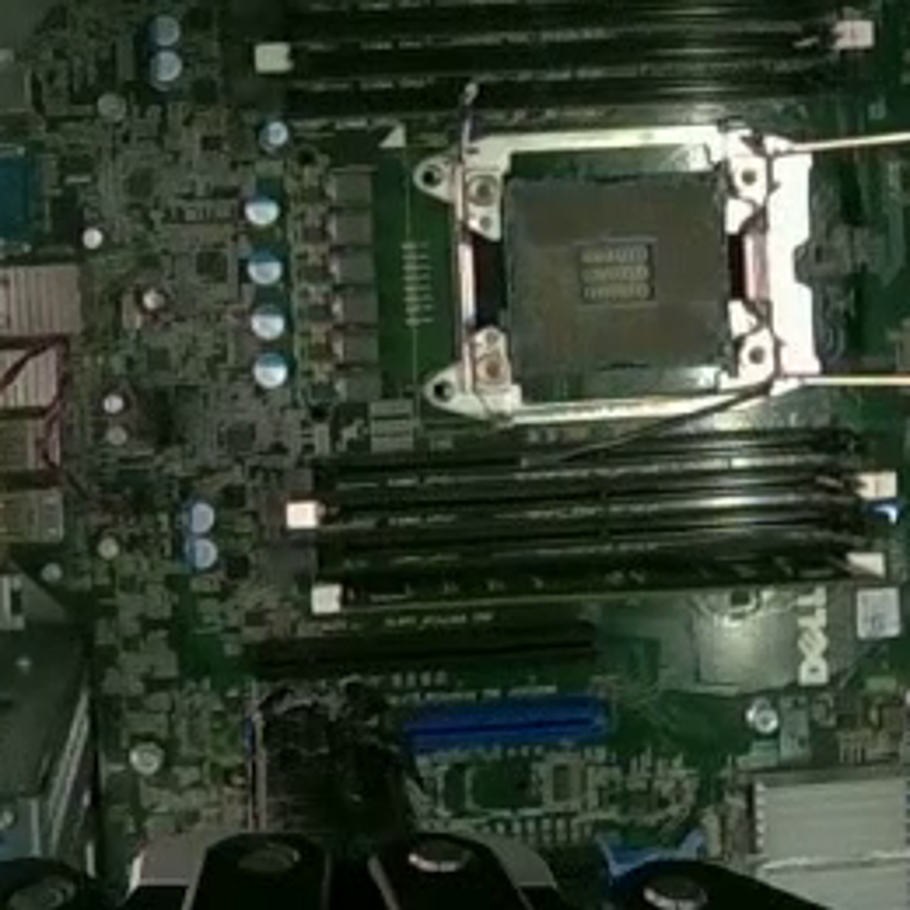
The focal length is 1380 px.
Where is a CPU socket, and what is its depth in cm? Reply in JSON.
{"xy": [628, 260], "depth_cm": 35.9}
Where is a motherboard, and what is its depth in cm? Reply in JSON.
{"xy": [565, 362], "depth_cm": 36.0}
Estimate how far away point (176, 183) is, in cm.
35.7
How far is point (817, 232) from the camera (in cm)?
35.7
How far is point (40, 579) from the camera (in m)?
0.355
